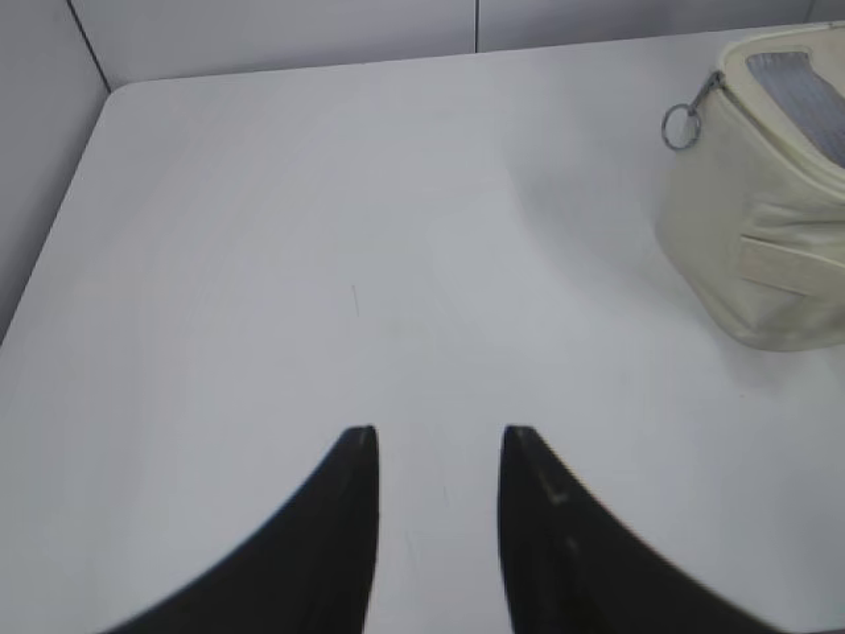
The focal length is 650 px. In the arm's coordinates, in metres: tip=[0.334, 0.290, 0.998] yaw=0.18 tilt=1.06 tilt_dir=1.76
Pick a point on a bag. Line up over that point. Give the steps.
Bag: pixel (766, 226)
Where the gripper would land: below the picture
Offset right in the picture ≈ 0.179 m
Offset up in the picture ≈ 0.208 m
Picture right, in the arm's axes = (cos(yaw), sin(yaw)) = (cos(0.18), sin(0.18)) = (0.984, 0.179)
Picture up, in the arm's axes = (-sin(yaw), cos(yaw)) = (-0.179, 0.984)
Move = offset right × picture right + offset up × picture up = 0.179 × (0.984, 0.179) + 0.208 × (-0.179, 0.984) = (0.139, 0.237) m
Goal = tip + move = (0.334, 0.290) + (0.139, 0.237) = (0.473, 0.527) m
Distance to move = √(0.139² + 0.237²) = 0.275 m
Lined up to begin with (within 0.02 m)? 0.275 ≥ 0.02, so no
